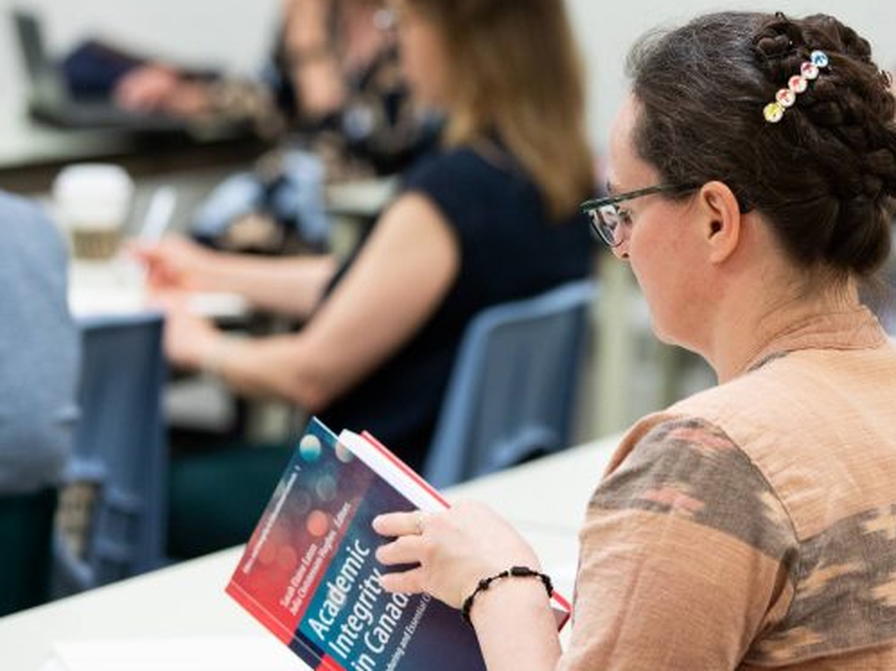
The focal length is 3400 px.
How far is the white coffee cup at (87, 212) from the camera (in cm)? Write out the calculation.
Opposite edges: (92, 163), (92, 261)
True size: about 12.9 cm
Apparent size = 261 - 163 = 98 px
Distance from the camera = focal length * true size / apparent size = 3400 * 12.9 / 98 = 447.6 cm
